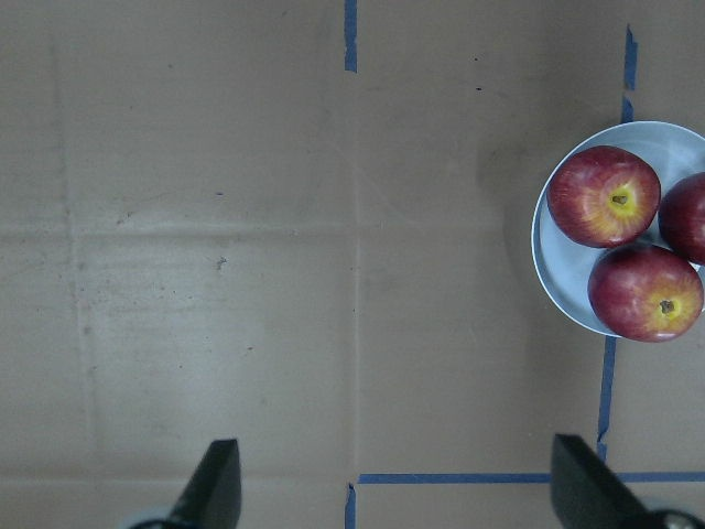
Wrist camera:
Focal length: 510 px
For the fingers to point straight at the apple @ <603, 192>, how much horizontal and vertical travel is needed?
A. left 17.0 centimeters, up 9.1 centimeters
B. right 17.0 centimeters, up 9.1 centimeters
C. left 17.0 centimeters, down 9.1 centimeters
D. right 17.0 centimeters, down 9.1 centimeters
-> B
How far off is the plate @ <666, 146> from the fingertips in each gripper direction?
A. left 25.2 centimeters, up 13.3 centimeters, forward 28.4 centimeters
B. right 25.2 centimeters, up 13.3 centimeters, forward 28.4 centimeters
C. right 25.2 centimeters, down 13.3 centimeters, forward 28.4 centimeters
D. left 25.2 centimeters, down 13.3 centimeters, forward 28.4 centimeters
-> B
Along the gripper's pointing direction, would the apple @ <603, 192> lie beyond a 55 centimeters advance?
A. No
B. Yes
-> A
